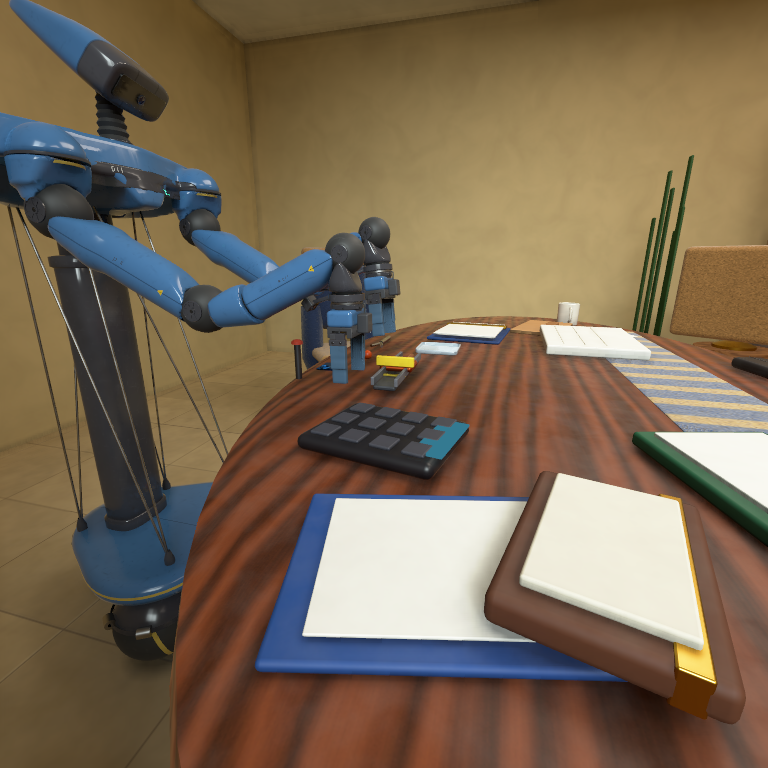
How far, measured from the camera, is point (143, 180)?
1.009 metres

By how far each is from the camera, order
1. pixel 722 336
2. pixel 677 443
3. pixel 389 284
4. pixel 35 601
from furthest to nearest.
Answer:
1. pixel 722 336
2. pixel 35 601
3. pixel 389 284
4. pixel 677 443

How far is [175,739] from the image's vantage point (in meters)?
0.267

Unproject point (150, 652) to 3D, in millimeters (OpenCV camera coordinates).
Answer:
(-610, 702, 1079)

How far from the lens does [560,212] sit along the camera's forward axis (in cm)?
389.0

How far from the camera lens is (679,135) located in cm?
350.3

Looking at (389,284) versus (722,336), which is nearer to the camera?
(389,284)

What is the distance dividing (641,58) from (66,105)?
432.8cm

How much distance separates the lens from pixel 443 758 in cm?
23.7

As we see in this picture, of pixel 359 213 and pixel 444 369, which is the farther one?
pixel 359 213

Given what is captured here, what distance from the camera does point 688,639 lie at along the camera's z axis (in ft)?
0.829

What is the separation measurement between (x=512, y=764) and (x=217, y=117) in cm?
490.6

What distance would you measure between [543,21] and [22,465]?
503.4 cm

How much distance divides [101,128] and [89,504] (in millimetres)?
1624

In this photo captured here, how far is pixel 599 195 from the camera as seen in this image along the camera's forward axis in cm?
377.2

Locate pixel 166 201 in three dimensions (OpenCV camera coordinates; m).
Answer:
(-0.685, -0.575, 1.301)

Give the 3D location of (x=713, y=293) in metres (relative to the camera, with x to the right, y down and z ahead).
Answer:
(1.814, -0.498, 2.274)

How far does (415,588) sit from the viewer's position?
1.119ft

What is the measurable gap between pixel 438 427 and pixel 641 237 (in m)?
4.121

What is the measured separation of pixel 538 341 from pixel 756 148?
362.4cm

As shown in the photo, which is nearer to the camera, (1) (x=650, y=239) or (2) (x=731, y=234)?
(1) (x=650, y=239)

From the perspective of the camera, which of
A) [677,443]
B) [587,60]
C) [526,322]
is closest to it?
[677,443]

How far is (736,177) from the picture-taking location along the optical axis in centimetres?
348.0
